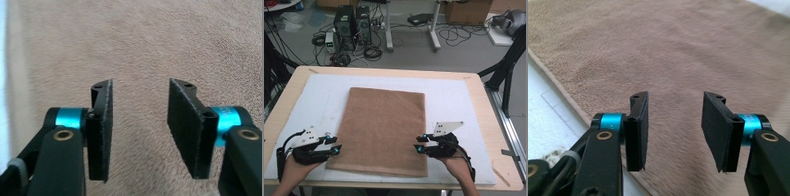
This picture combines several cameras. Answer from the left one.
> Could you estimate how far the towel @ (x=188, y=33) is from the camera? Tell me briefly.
The depth is 23.0 cm.
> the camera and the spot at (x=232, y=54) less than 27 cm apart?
Yes
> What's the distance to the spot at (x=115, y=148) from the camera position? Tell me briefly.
16.7 cm or so.
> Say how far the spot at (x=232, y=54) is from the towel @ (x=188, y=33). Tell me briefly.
Just about 4.8 cm.
